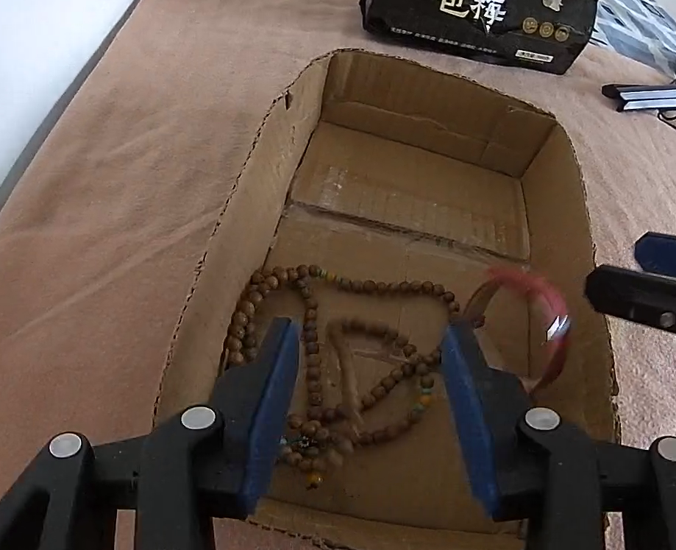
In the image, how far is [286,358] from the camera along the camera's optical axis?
10.9 cm

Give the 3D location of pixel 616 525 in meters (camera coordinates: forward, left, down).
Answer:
(0.187, -0.148, 0.145)

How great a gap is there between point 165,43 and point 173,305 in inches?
9.99

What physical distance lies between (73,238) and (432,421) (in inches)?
8.63

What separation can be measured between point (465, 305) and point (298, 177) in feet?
0.411

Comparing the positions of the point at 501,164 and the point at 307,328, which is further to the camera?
the point at 501,164

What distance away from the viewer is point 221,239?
0.600ft

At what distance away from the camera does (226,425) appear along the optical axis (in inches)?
3.23

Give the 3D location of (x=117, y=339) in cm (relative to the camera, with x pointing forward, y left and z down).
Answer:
(20.9, 11.1, 3.5)

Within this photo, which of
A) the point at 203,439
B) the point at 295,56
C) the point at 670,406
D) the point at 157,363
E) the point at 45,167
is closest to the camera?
the point at 203,439

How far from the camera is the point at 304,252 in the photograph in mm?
251

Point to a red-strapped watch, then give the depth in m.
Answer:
(550, 316), 0.184 m

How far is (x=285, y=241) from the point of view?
0.830ft

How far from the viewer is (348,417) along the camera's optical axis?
0.204 metres

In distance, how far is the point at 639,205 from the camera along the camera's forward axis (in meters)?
0.324

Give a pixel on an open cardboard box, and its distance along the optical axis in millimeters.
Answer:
[248, 188], 206 millimeters

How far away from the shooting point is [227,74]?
12.93 inches

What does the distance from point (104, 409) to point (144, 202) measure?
0.125m

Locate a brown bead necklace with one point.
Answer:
(337, 335)

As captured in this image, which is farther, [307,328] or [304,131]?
[304,131]
